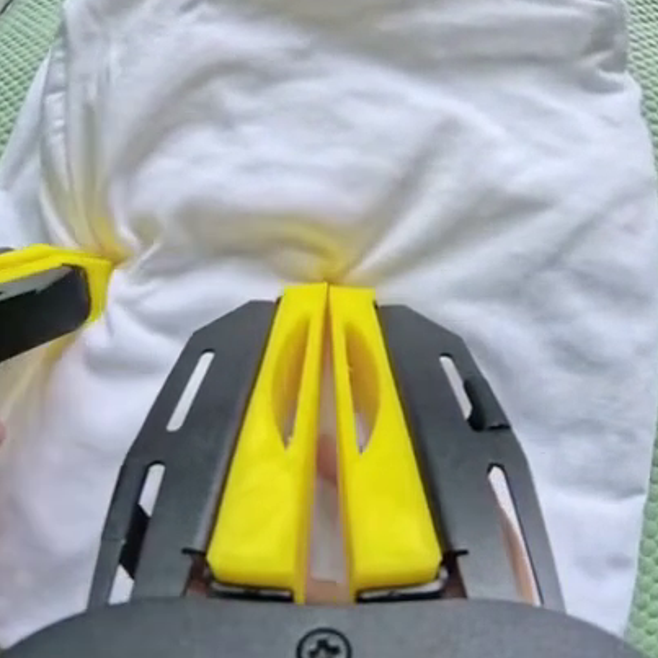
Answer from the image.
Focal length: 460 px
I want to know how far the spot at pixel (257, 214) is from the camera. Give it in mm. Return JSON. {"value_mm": 167}
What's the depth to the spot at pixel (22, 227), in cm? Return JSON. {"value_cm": 19.5}
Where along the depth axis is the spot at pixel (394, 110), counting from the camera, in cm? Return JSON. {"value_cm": 17.5}
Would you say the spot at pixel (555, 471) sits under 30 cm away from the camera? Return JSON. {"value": true}
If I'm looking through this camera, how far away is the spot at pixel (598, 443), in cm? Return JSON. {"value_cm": 15.4}
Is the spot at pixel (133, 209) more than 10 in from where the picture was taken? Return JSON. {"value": false}
